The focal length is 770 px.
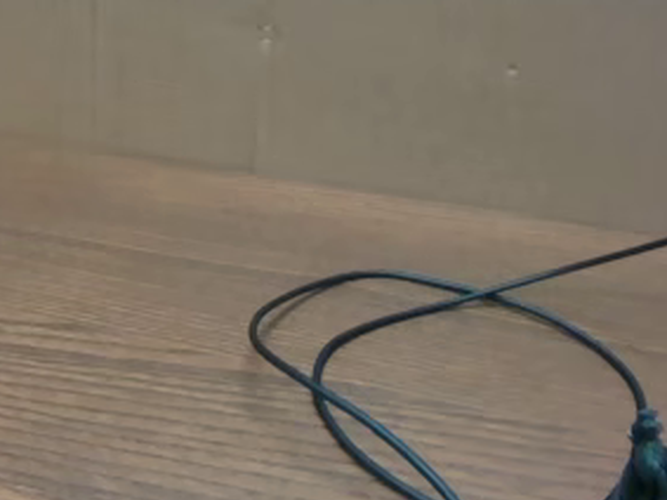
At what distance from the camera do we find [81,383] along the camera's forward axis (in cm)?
39.1

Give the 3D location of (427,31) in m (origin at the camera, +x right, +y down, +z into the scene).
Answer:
(0.071, -0.168, 0.587)

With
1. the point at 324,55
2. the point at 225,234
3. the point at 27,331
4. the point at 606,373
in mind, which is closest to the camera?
the point at 27,331

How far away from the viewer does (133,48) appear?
628 mm

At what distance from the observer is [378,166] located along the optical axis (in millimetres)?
637

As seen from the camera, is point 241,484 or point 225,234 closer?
point 241,484

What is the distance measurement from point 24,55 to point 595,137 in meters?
0.482

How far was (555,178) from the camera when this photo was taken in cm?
62.0

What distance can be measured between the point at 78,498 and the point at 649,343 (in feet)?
1.126

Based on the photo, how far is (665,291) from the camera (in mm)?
547

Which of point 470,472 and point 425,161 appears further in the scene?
point 425,161

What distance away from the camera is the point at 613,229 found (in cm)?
62.4

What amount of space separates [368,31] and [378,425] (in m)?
0.335

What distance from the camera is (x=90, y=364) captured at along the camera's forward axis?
0.406 meters

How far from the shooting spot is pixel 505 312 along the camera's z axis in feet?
1.639

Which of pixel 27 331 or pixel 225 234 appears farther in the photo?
pixel 225 234

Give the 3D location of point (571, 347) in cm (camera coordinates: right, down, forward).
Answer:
(13.8, 5.7, 47.3)

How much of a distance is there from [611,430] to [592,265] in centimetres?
18.1

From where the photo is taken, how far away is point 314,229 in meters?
0.572

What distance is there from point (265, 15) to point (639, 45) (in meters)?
0.280

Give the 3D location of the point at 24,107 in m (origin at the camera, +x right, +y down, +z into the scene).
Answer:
(-0.283, -0.130, 0.667)

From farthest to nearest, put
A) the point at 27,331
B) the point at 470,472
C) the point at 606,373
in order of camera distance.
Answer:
1. the point at 606,373
2. the point at 27,331
3. the point at 470,472

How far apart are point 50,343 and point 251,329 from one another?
0.113 meters
